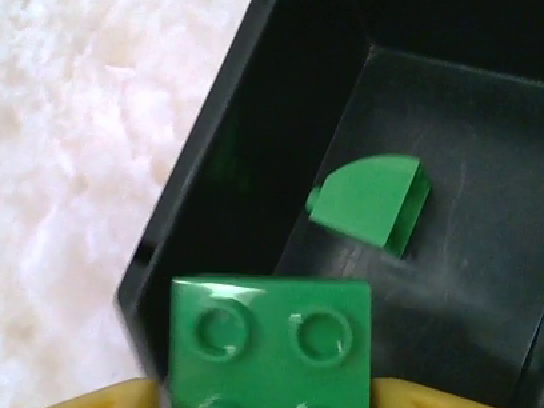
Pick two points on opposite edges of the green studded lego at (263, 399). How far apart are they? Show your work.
Real span: about 3.0 cm
Edges: (172, 399), (368, 399)
Span in the image = 368 - 172 = 196 px
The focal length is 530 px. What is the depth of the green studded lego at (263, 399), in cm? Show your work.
Distance from the camera = focal length * real span / span in the image = 530 * 3.0 / 196 = 8.1 cm
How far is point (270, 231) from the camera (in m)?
0.208
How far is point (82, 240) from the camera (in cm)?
27.3
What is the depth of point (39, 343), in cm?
26.8
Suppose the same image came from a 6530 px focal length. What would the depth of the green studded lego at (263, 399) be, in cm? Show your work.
Distance from the camera = focal length * real span / span in the image = 6530 * 3.0 / 196 = 99.9 cm
